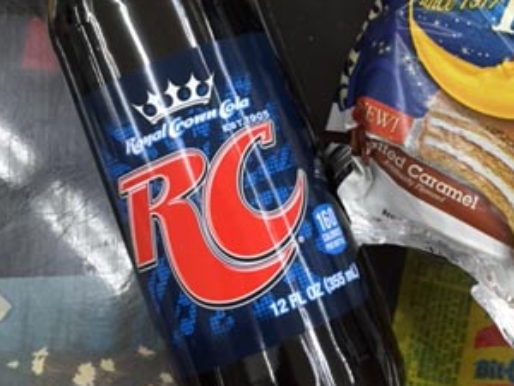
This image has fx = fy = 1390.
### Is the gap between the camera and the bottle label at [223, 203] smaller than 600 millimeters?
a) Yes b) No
a) Yes

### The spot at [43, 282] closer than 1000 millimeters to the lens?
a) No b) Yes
b) Yes

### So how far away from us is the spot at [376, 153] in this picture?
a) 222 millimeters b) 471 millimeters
b) 471 millimeters

